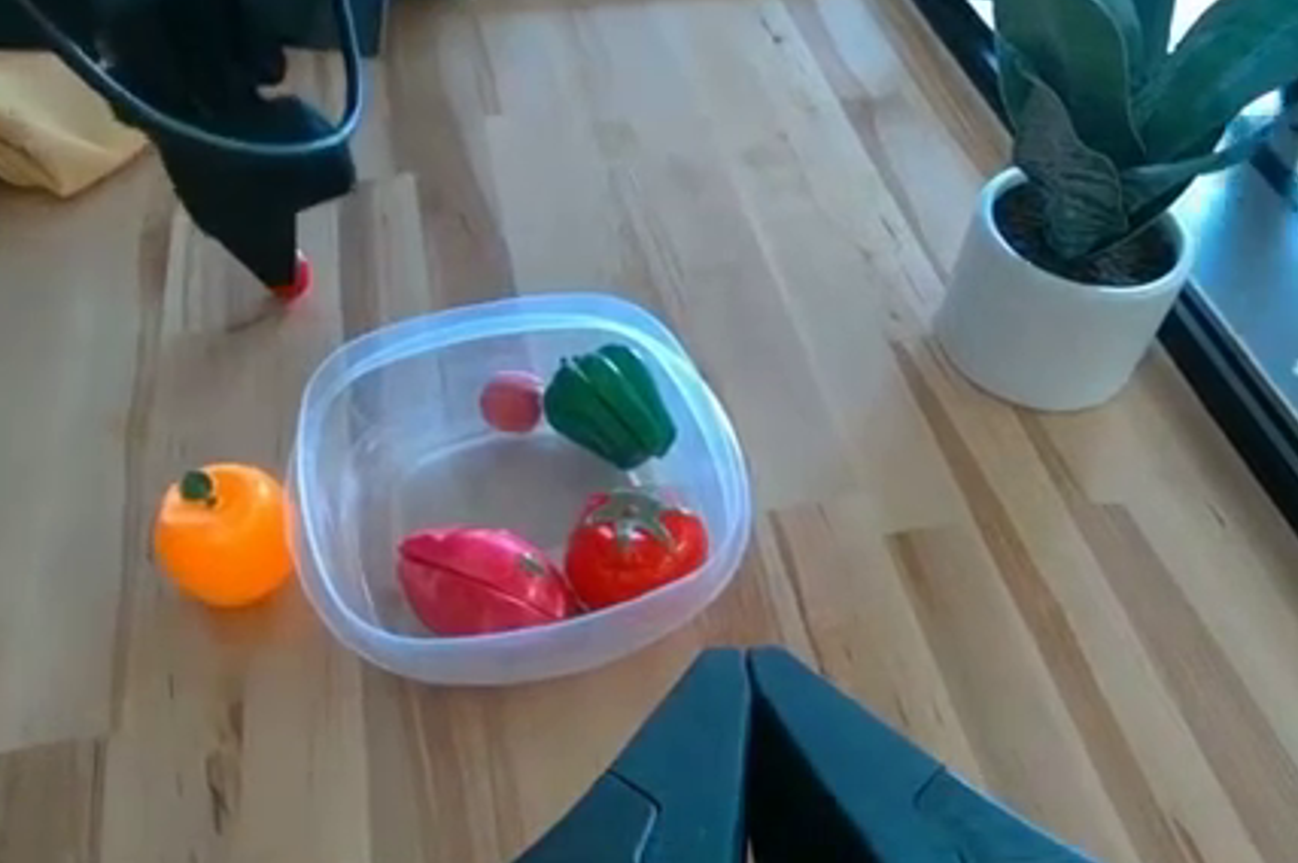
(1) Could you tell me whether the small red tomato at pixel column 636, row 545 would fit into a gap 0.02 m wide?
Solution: nope
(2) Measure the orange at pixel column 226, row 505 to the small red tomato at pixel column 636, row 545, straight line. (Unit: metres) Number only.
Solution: 0.156
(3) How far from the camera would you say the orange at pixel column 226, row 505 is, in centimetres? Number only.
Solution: 37.2
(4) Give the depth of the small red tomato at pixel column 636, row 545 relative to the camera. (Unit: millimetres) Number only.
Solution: 379
